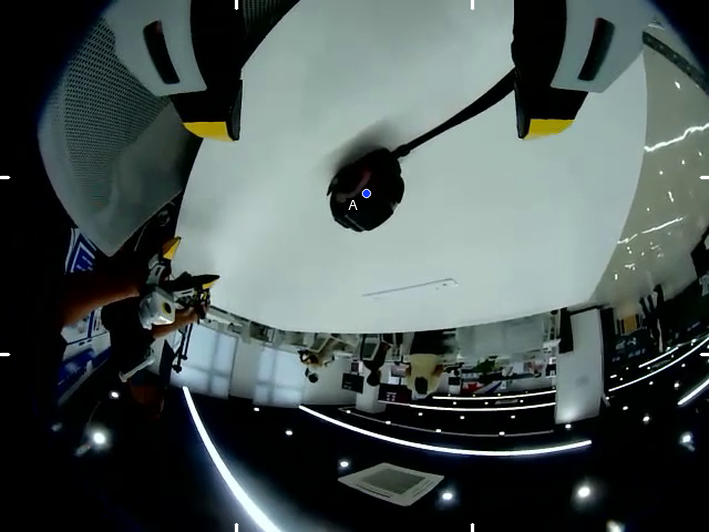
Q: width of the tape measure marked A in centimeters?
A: about 8.8 centimetres
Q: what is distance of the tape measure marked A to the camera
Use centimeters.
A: about 23.1 centimetres
